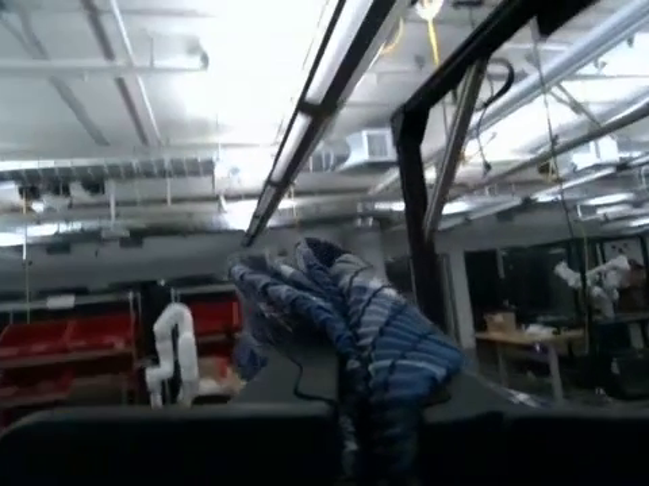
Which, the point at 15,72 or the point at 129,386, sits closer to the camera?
the point at 15,72

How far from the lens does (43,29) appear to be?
7.461 ft

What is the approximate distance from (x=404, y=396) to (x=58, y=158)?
4.21 m

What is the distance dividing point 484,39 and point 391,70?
274.8 cm

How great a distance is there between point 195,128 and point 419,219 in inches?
124.19

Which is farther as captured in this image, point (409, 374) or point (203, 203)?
point (203, 203)

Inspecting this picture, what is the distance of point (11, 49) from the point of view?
2.40 meters

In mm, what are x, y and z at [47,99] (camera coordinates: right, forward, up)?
(-1881, 2924, 979)

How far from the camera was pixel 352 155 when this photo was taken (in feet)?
12.62

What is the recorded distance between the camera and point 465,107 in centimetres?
61.4

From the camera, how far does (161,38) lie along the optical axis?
246.9cm

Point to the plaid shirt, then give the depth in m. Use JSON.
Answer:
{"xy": [346, 324], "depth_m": 0.088}

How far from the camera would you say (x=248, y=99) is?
3.18 meters

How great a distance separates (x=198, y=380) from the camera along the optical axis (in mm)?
2488

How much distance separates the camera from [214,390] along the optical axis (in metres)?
2.60

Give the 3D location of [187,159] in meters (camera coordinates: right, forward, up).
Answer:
(-1.173, 3.719, 0.710)

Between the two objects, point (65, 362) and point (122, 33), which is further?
point (65, 362)

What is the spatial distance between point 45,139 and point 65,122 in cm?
35.7
